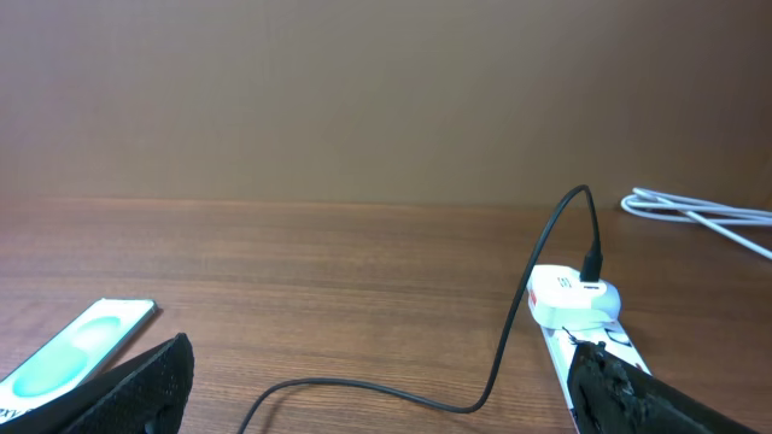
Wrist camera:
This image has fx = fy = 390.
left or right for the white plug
Should be right.
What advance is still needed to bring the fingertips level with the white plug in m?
0.193 metres forward.
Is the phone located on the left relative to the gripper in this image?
Yes
